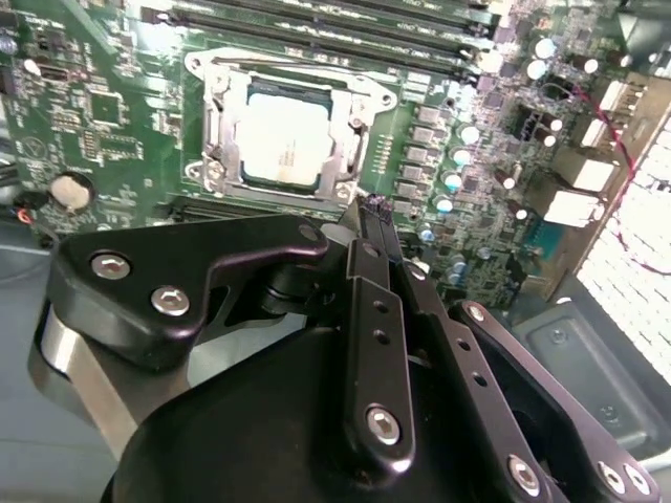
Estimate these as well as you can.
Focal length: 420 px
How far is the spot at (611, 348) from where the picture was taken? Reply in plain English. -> I'd estimate 18.7 centimeters.
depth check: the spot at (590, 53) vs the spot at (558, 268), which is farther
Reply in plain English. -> The spot at (558, 268) lies farther out.
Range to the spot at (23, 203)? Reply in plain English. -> About 22.0 centimeters from the camera.
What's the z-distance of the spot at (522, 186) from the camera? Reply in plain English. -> About 23.2 centimeters.
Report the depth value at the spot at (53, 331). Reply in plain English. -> Close to 7.2 centimeters.
